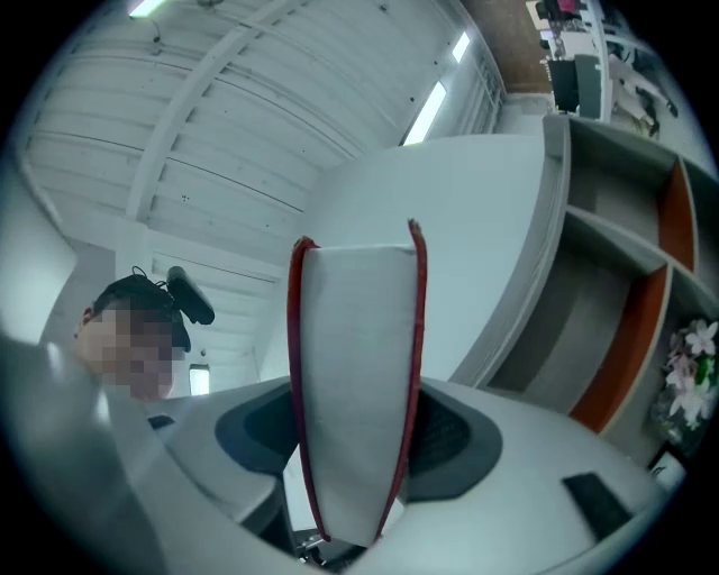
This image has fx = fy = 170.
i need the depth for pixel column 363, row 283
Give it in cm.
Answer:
6.8 centimetres
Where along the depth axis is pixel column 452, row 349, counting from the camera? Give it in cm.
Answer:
35.7 centimetres
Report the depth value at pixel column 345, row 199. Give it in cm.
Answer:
86.3 centimetres
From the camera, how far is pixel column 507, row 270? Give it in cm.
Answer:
30.4 centimetres
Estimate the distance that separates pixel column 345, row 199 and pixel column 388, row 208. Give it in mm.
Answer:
353 millimetres
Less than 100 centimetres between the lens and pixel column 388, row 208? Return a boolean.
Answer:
True
